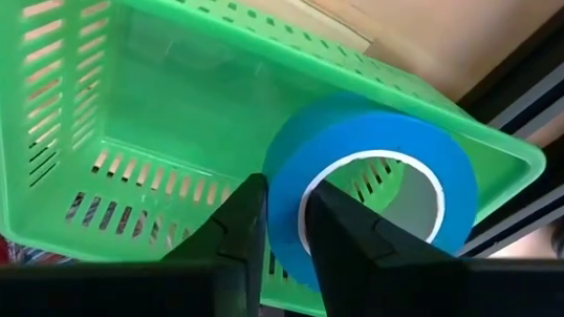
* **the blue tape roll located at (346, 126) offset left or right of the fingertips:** right by 0.5 inches
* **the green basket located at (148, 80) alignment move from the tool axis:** left by 2.2 inches, then up by 1.0 inches
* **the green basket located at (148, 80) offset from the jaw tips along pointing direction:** 1.9 inches
